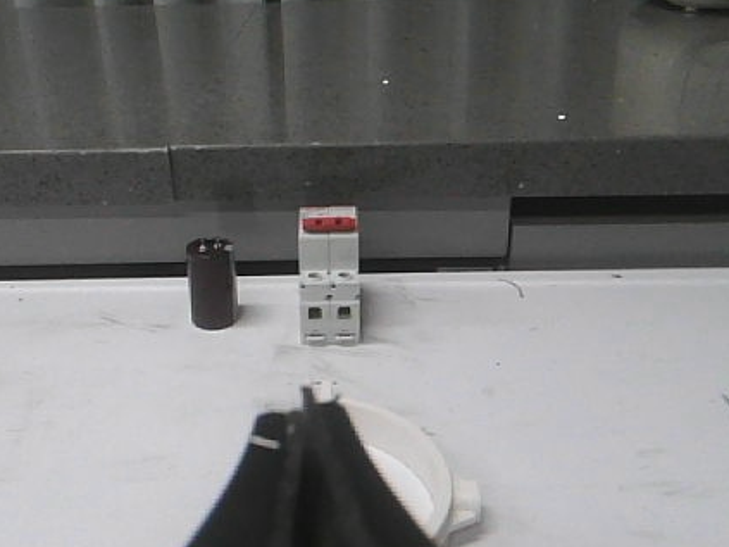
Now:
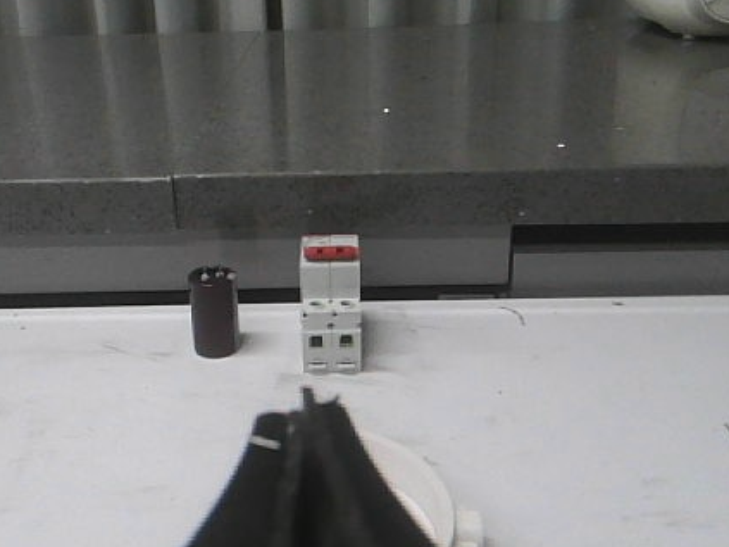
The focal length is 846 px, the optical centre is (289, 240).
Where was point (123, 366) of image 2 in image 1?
[120, 338]
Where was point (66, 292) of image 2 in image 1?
[63, 264]
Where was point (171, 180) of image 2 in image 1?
[168, 151]
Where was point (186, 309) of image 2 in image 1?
[184, 281]
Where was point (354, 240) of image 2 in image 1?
[352, 212]
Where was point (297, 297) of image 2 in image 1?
[295, 269]
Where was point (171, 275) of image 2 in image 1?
[169, 246]
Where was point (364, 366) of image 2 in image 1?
[362, 338]
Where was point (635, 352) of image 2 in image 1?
[633, 324]
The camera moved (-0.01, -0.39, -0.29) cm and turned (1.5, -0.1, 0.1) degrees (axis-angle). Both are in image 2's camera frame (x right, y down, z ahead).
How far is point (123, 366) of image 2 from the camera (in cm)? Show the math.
In image 1: (120, 338)
Lens distortion: small
With the camera's turn undone = (120, 338) rotated by (-1.5, 0.1, -0.1) degrees = (121, 361)
Parallax in y = 361 - 366 = -5 px, too small to triangulate
Depth ≈ 52.6 cm
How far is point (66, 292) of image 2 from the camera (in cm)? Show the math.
In image 1: (63, 264)
Lens distortion: small
With the camera's turn undone = (63, 264) rotated by (-1.5, 0.1, -0.1) degrees = (64, 287)
Parallax in y = 287 - 292 = -5 px, too small to triangulate
Depth ≈ 61.0 cm
